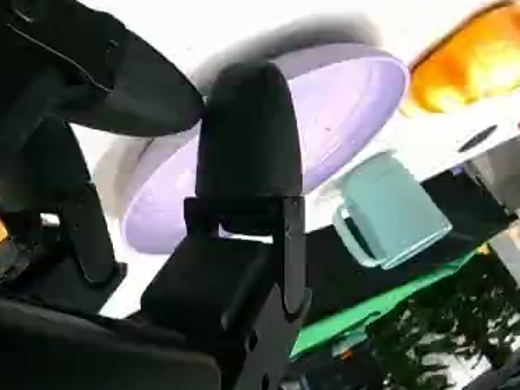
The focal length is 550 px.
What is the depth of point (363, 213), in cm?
52.4
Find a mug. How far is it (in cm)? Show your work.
Location: (399, 222)
Edge pixels: (344, 245), (420, 185)
Size in pixels = √((420 - 344)² + (245 - 185)²) = 97 px
True size ≈ 9.3 cm
Depth = focal length × true size / size in pixels = 550 × 9.3 / 97 = 52.7 cm
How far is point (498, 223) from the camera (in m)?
1.165
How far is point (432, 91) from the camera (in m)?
0.372
